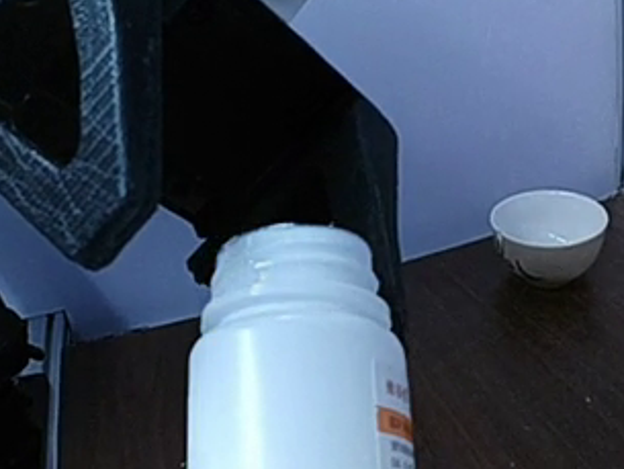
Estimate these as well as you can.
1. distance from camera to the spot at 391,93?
72.5 cm
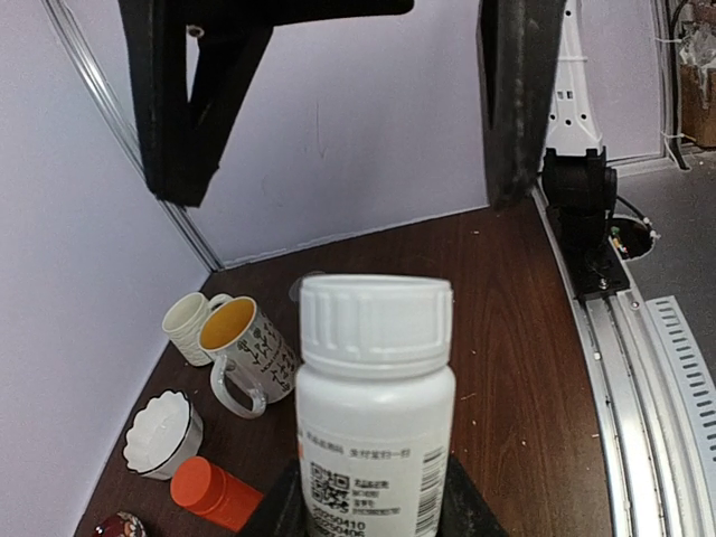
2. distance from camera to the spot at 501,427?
32.7 cm
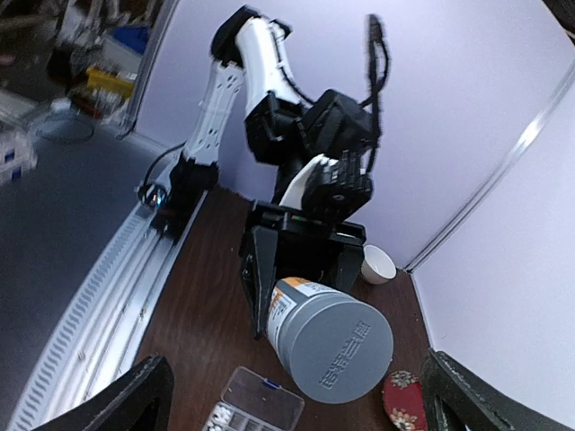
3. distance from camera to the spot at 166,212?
61.1 cm
